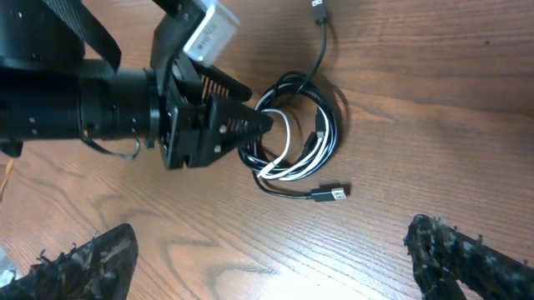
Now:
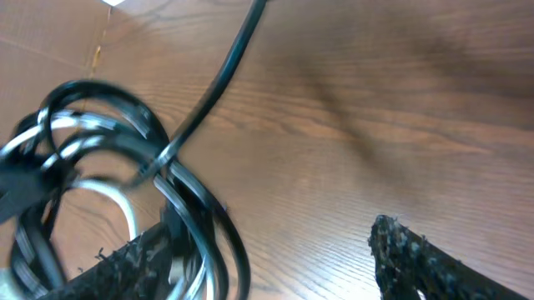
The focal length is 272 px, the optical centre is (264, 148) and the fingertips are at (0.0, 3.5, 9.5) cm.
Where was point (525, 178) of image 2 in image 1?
[414, 142]
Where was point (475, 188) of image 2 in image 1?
[378, 151]
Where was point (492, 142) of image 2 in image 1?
[394, 113]
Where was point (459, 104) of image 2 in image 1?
[372, 81]
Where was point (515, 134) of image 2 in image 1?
[410, 106]
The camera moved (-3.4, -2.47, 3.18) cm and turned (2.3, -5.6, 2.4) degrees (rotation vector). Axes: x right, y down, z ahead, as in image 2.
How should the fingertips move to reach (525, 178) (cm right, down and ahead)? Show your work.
Same point in image 1: (414, 142)
Lens distortion: small
Without the rotation = (414, 142) rotated by (-2.3, 5.6, -2.4) degrees = (450, 146)
Shift in x = 450 - 525 = -75 px
Pixels from centre = 450 - 264 = 186 px
Depth = (focal length * move right - pixels from centre * move ahead) / shift = (272 * (-3.4) - 186 * 3.18) / (-75) = (-924.8 - 591.48) / (-75) = -1516.28 / (-75) = 20.2 cm
Right of the camera: about 19.6 cm
Down from the camera: about 2.3 cm
From the fingertips = (right, down, depth) - fingertips = (19.6, 2.3, 20.2) - (0.0, 3.5, 9.5) = (19.6, -1.2, 10.7) cm
Between the fingers? no
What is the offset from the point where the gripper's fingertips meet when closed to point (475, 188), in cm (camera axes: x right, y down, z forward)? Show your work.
Same point in image 1: (378, 151)
Lens distortion: small
Without the rotation = (378, 151) rotated by (-2.3, 5.6, -2.4) degrees = (411, 157)
Shift in x = 411 - 475 = -64 px
Pixels from centre = 411 - 264 = 147 px
Depth = (focal length * move right - pixels from centre * move ahead) / shift = (272 * (-3.4) - 147 * 3.18) / (-64) = (-924.8 - 467.46) / (-64) = -1392.26 / (-64) = 21.8 cm
Right of the camera: about 17.1 cm
Down from the camera: about 3.2 cm
From the fingertips = (right, down, depth) - fingertips = (17.1, 3.2, 21.8) - (0.0, 3.5, 9.5) = (17.1, -0.3, 12.3) cm
Between the fingers? no
